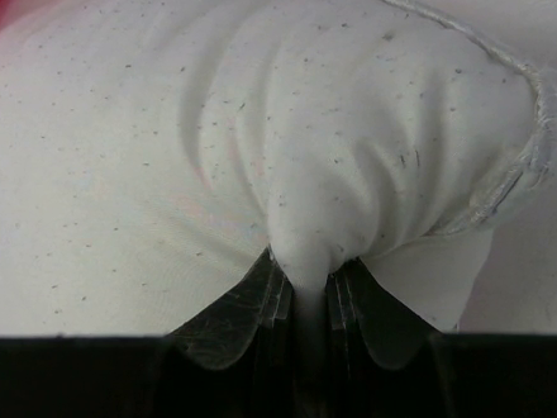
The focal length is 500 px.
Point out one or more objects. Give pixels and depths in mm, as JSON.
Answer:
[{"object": "pillow", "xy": [228, 137], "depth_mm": 143}]

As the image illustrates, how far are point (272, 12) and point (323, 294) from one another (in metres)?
0.095

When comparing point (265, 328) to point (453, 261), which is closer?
point (265, 328)

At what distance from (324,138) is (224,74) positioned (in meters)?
0.045

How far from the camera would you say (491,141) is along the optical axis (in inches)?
4.91

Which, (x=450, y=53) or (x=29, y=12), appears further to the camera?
(x=29, y=12)

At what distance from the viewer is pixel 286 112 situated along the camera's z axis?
0.132 m

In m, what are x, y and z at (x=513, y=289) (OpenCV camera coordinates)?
(0.110, 0.038, 0.227)

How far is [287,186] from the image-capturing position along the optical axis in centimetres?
12.1

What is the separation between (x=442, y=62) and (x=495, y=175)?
3.3 centimetres

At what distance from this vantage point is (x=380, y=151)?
0.121 m

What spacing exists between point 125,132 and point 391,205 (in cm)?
9.2

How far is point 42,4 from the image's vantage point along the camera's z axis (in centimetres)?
20.2

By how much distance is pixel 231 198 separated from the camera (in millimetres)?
145

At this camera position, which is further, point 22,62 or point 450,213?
point 22,62

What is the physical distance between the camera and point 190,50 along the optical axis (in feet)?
0.523

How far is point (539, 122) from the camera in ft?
0.418

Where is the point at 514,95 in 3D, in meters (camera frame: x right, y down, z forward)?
(0.062, -0.030, 0.125)
